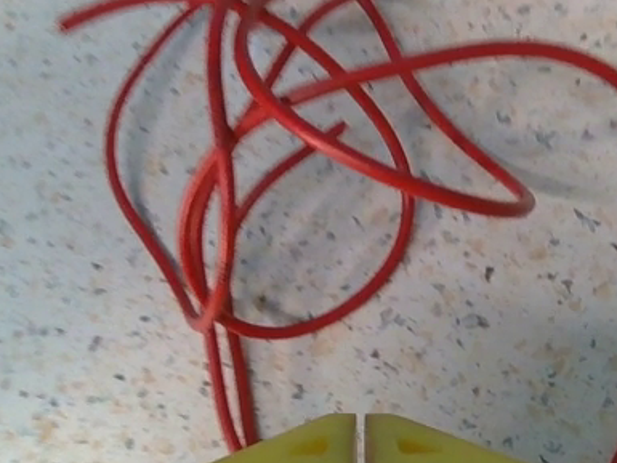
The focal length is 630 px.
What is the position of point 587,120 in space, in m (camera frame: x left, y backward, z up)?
(-0.070, -0.151, 0.028)

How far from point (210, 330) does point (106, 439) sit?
38 mm

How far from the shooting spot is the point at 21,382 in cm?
17.3

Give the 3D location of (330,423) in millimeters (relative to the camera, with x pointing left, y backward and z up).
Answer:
(-3, -87, -26)

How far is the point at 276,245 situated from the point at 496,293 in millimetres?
57

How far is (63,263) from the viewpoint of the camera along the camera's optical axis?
0.183 meters

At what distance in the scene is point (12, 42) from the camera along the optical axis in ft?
0.742

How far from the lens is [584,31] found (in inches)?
6.33

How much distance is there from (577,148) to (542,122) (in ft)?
0.037

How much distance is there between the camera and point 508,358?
0.137 metres

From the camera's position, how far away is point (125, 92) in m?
0.199

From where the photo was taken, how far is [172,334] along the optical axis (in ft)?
0.541

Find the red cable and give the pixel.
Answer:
[318,136]

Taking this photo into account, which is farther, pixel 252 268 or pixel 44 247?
pixel 44 247

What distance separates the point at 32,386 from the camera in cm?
17.1

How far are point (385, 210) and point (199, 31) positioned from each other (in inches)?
3.56

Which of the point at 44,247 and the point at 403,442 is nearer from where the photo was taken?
the point at 403,442

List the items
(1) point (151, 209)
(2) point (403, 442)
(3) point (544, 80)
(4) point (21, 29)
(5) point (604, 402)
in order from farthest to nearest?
(4) point (21, 29), (1) point (151, 209), (3) point (544, 80), (5) point (604, 402), (2) point (403, 442)
